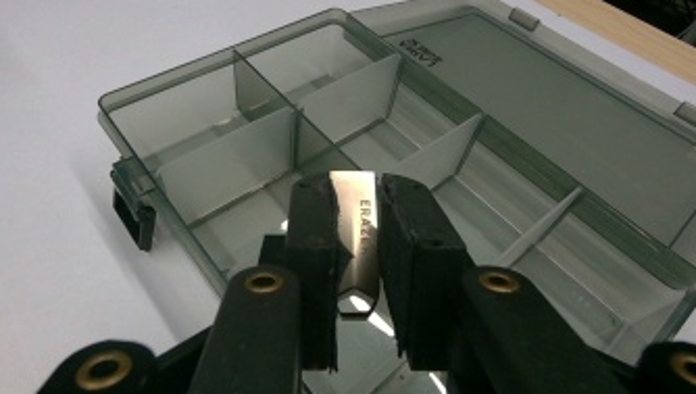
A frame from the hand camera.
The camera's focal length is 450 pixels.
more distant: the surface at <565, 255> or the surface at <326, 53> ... The surface at <326, 53>
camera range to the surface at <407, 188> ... 9.6 centimeters
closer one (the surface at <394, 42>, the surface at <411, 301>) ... The surface at <411, 301>
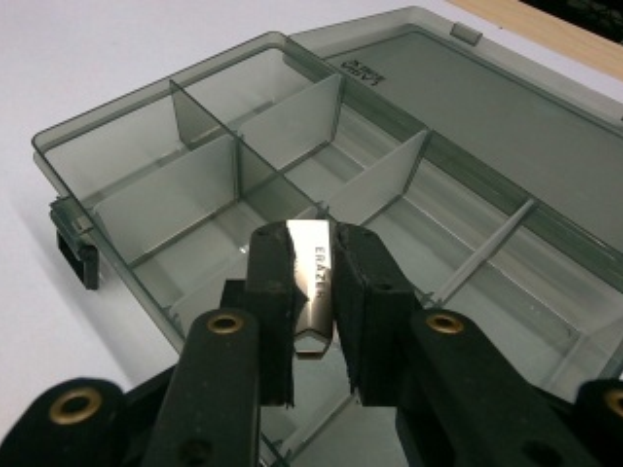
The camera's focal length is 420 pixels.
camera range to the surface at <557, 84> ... 26.8 centimeters
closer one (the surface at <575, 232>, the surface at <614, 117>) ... The surface at <575, 232>
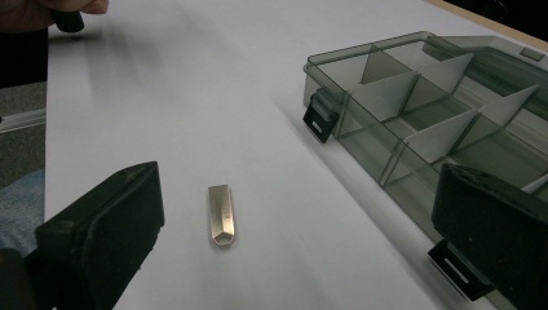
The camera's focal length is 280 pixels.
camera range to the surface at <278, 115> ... 22.4 centimeters
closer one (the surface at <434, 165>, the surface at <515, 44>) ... The surface at <434, 165>
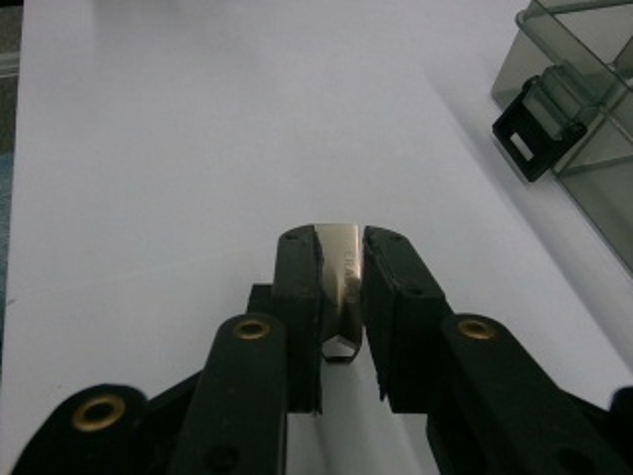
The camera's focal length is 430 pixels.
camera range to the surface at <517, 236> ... 14.5 centimeters
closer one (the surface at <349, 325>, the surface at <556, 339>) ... The surface at <349, 325>
